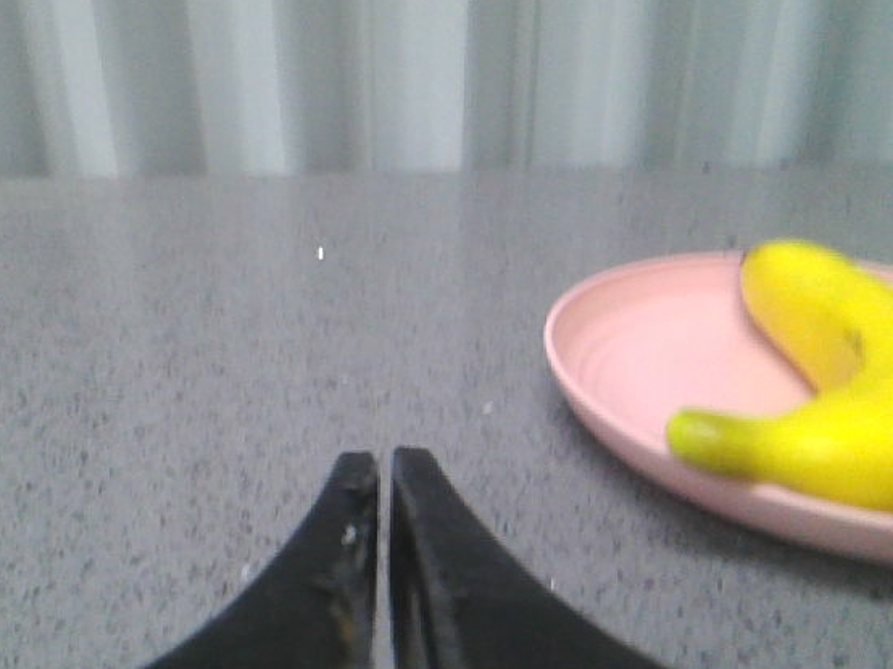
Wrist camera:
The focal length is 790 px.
> how far till the fingertips are even with the banana
Give it in centimeters. Format: JSON
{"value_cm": 18.2}
> The plate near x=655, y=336: still ahead of the fingertips after they advance 10 centimeters in the direction they face? Format: JSON
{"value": true}
> What's the left-right separation from the fingertips to the banana in centimeters? Format: JSON Count right as positive.
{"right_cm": 16.7}
> Could you tell me how far to the left or right the plate is from the fingers in centimeters? Format: JSON Count right as positive.
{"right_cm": 12.8}
